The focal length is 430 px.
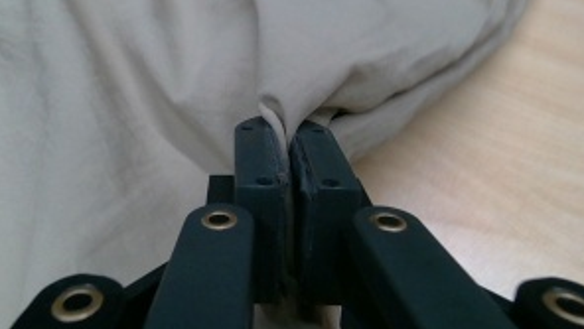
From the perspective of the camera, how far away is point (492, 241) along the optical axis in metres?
0.166

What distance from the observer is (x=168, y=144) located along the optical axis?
134 millimetres

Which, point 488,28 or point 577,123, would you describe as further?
point 577,123

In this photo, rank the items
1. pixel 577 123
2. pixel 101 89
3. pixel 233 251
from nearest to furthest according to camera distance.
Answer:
pixel 233 251 → pixel 101 89 → pixel 577 123

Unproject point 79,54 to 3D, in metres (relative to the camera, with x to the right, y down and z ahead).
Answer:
(-0.079, -0.041, 0.150)

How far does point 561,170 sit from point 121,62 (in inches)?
6.98

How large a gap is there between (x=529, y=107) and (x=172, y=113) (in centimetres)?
15.8

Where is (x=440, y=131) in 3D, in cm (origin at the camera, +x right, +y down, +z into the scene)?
(6.3, -1.5, 19.2)

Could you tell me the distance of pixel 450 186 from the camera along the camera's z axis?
0.178m

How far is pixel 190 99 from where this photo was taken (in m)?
0.131

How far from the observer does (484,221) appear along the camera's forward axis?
6.69 inches

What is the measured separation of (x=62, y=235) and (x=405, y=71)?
0.119 meters

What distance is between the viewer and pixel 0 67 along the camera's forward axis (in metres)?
0.151

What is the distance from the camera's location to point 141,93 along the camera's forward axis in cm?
14.3

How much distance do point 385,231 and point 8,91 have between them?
149mm

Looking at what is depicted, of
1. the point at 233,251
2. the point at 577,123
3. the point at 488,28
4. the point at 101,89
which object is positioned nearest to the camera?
the point at 233,251

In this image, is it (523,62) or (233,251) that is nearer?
(233,251)

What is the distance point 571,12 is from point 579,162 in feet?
0.323

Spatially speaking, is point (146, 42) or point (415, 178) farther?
point (415, 178)

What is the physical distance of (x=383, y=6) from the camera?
0.171 m

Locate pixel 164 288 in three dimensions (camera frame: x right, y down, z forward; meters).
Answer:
(-0.016, 0.016, 0.055)

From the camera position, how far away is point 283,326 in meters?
0.090

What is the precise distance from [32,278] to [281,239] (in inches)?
2.88
